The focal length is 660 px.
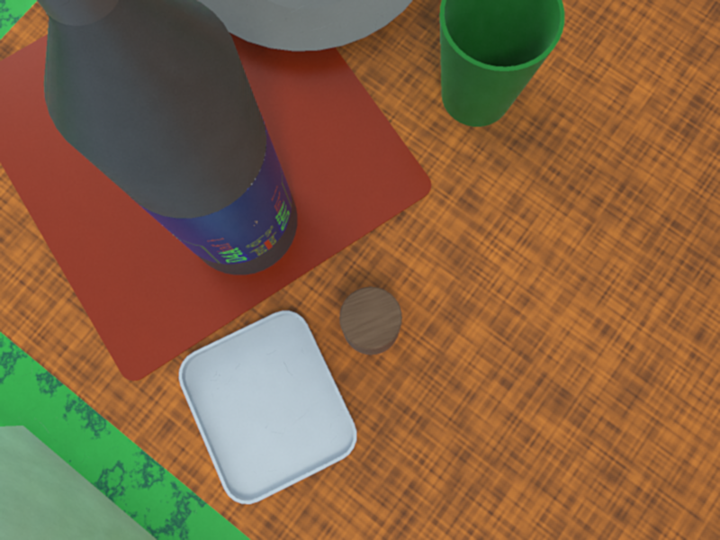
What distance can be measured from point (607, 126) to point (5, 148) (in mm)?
491

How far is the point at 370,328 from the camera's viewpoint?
0.46 metres

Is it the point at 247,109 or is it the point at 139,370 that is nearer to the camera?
the point at 247,109

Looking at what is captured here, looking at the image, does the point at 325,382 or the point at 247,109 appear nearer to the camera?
the point at 247,109

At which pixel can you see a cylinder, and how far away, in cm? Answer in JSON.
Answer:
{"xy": [371, 319], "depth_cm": 45.7}

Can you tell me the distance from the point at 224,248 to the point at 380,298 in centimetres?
11.1

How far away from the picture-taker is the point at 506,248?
518mm

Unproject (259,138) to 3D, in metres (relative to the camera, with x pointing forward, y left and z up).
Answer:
(0.352, 0.053, 0.070)

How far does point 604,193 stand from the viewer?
0.53 metres

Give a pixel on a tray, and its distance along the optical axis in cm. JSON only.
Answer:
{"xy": [266, 407], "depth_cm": 49.3}

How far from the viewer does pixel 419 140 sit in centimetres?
53.8

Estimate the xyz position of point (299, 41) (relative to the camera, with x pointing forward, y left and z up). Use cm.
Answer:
(53.7, 4.9, 18.5)

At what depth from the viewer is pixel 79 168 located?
53.7 cm

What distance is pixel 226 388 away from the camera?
0.50m

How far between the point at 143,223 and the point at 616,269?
14.64 inches

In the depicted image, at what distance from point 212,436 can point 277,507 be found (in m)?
0.07

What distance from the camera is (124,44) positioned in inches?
9.70

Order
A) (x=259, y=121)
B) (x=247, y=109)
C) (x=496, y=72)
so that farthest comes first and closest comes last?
(x=496, y=72) → (x=259, y=121) → (x=247, y=109)

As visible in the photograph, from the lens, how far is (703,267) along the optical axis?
511mm

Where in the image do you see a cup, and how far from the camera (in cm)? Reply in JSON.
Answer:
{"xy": [495, 45], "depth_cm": 52.1}
